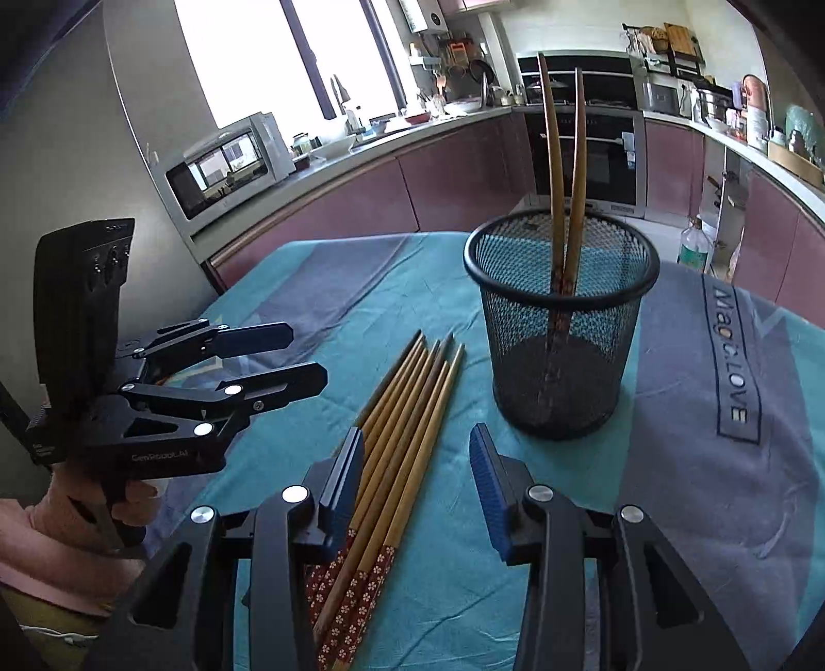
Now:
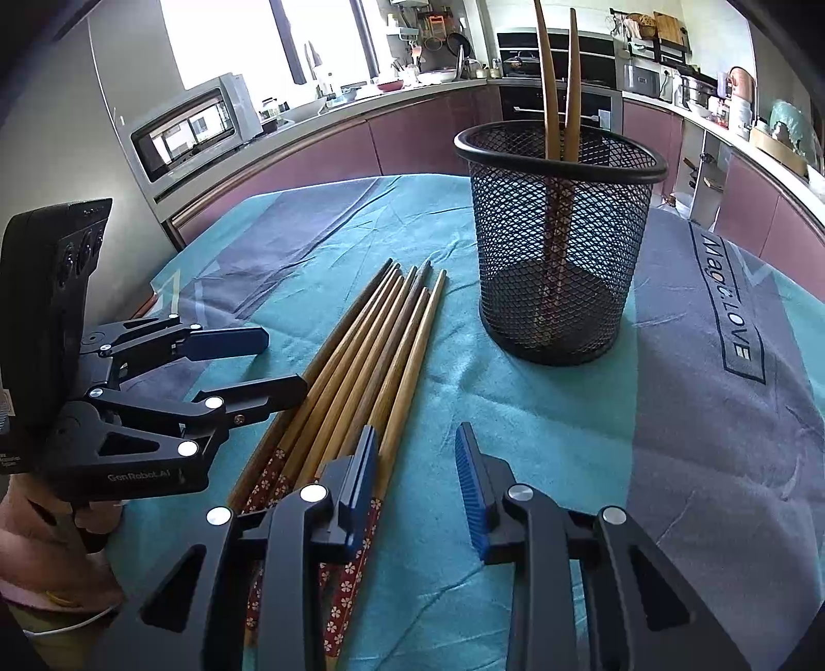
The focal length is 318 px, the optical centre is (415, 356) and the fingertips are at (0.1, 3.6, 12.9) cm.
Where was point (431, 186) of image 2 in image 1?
[455, 248]
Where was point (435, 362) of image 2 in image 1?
[449, 434]
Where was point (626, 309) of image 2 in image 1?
[625, 381]
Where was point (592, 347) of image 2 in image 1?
[590, 420]
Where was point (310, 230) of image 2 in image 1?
[345, 290]
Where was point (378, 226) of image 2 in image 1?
[406, 291]
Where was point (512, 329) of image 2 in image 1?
[518, 406]
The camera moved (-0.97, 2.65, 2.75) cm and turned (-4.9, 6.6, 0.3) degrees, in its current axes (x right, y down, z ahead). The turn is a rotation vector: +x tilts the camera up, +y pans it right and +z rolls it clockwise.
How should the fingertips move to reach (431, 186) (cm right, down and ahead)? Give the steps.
Match in image 1: (455, 248)
Lens distortion: too large to triangulate
Depth by eye ≈ 28.3 cm
Right of the camera ≈ 1.6 cm
Down from the camera ≈ -17.0 cm
From the fingertips = (right, down, depth) - fingertips = (1.6, -17.0, 28.3) - (0.1, 3.6, 12.9) = (1.5, -20.6, 15.4) cm
Between the fingers? no
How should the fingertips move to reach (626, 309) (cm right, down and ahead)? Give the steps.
Match in image 1: (625, 381)
Lens distortion: noticeable, but triangulation still works here
Without the rotation = (625, 381) rotated by (4.9, -6.6, -0.3) degrees = (575, 352)
Shift in x = 575 - 626 = -51 px
Pixels from centre = 575 - 415 = 160 px
Depth = (focal length × move right - pixels from centre × move ahead) / shift = (318 × (-0.97) - 160 × 2.75) / (-51) = (-308.46 - 440) / (-51) = -748.46 / (-51) = 14.7 cm
Right of the camera ≈ 11.8 cm
Down from the camera ≈ -2.6 cm
From the fingertips = (right, down, depth) - fingertips = (11.8, -2.6, 14.7) - (0.1, 3.6, 12.9) = (11.7, -6.2, 1.8) cm
Between the fingers? no
